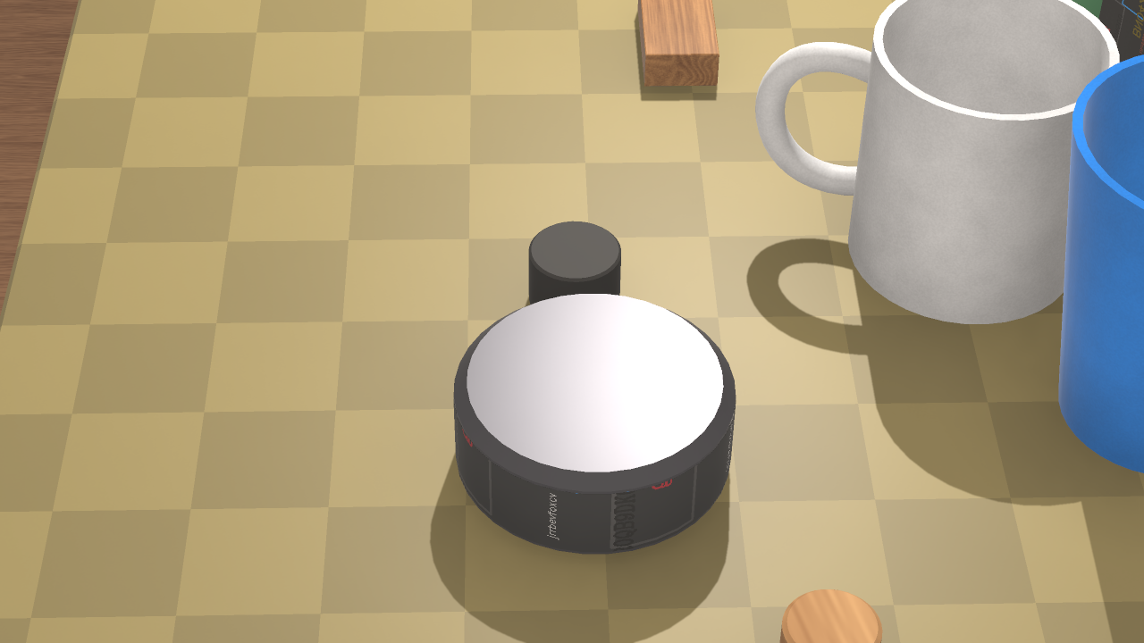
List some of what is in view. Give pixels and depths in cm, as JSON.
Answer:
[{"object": "block", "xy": [678, 42], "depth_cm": 81.2}, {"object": "can", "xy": [593, 423], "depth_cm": 63.5}]

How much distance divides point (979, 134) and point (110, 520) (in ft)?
0.953

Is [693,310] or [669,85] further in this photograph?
[669,85]

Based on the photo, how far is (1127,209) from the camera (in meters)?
0.601

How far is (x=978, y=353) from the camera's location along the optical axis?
2.330 feet

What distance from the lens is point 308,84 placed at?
2.675 feet

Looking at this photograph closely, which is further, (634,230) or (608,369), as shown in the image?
(634,230)

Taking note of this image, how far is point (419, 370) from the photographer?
70.2 centimetres

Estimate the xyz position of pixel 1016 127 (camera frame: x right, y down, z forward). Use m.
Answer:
(0.137, -0.060, 0.665)

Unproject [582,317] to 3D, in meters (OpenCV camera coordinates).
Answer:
(0.003, -0.001, 0.669)

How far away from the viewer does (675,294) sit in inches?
28.75

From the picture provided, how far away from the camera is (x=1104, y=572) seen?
641mm

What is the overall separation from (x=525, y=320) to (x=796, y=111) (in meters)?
0.186

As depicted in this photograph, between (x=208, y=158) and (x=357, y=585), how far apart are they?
0.212m

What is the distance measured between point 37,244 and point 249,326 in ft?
0.288

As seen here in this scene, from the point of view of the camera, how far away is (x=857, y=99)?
81.2 centimetres

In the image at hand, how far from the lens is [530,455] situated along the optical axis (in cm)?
62.5

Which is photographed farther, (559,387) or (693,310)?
(693,310)
